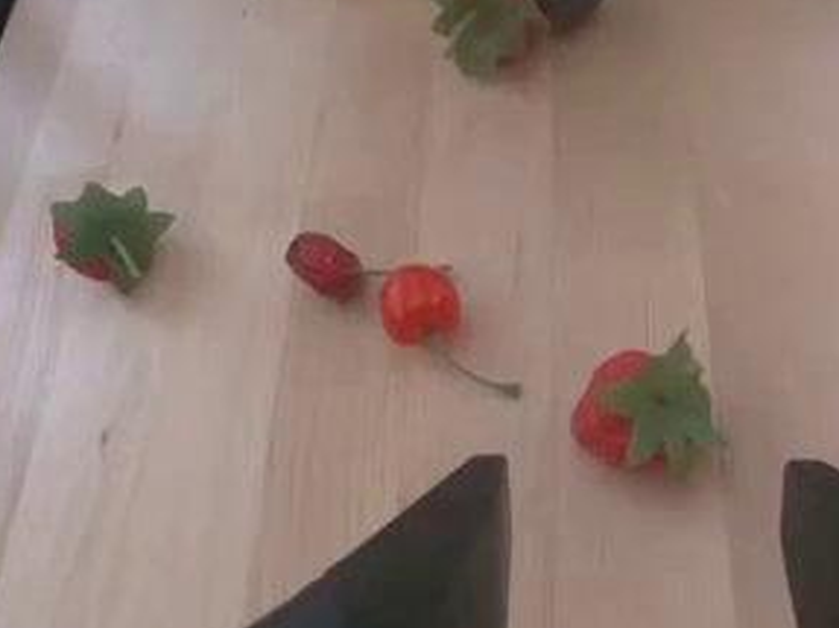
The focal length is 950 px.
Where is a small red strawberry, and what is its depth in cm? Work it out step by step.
Pixel: (644, 430)
Endpoints: (574, 437), (708, 395)
Size in the image = sqrt((708 - 574)^2 + (437 - 395)^2) = 140 px
Actual size: about 3.8 cm
Depth = focal length * actual size / size in the image = 950 * 3.8 / 140 = 25.8 cm
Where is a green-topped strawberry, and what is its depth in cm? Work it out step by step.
Pixel: (106, 226)
Endpoints: (82, 274), (123, 193)
Size in the image = sqrt((123 - 82)^2 + (274 - 193)^2) = 91 px
Actual size: about 3.2 cm
Depth = focal length * actual size / size in the image = 950 * 3.2 / 91 = 33.4 cm
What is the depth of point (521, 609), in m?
0.250
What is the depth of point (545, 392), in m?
0.279
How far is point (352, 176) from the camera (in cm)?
34.3
